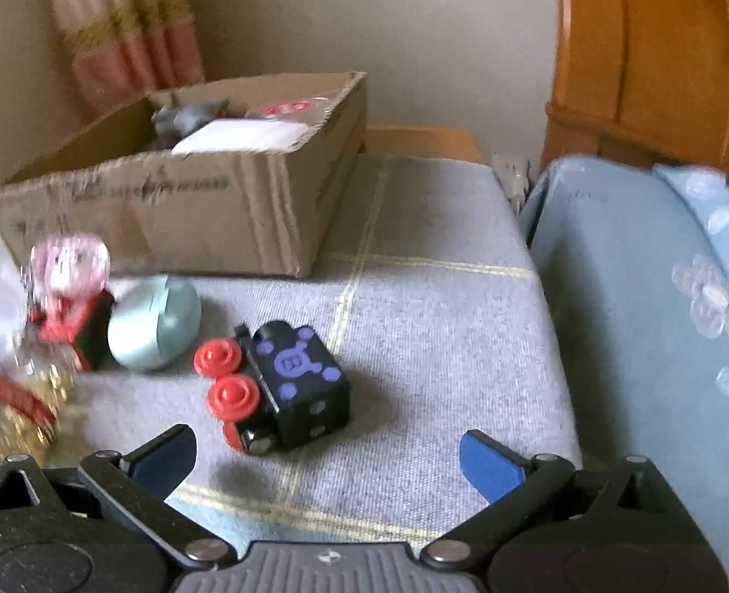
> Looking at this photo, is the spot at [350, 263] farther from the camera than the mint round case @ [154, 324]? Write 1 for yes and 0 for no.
1
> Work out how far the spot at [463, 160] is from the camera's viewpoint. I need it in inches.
14.3 inches.
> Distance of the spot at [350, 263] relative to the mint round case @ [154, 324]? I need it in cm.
11.7 centimeters.
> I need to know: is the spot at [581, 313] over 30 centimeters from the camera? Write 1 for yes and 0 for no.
1
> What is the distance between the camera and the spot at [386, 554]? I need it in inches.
2.1 inches.
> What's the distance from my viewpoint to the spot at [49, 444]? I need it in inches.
5.5 inches.
